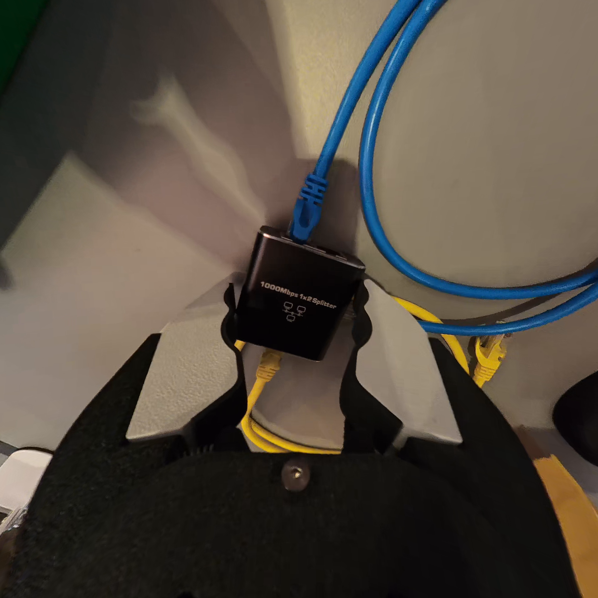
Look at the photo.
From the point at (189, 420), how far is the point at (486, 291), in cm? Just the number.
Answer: 15.4
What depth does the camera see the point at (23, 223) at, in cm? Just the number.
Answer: 13.4
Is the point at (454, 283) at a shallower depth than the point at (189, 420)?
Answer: No
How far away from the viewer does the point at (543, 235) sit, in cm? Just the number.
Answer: 12.9
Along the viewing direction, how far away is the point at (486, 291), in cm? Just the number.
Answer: 13.8
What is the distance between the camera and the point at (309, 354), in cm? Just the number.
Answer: 13.5
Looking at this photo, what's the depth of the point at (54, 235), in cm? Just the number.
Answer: 13.7
